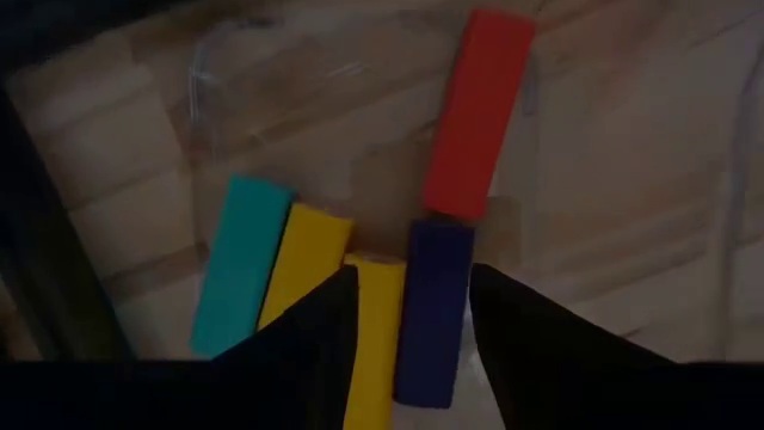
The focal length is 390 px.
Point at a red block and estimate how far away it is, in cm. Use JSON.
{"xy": [486, 79], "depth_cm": 14.2}
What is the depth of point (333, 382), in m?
0.075
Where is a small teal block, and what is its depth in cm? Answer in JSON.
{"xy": [258, 202], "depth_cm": 14.9}
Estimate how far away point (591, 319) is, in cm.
16.9
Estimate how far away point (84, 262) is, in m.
0.168
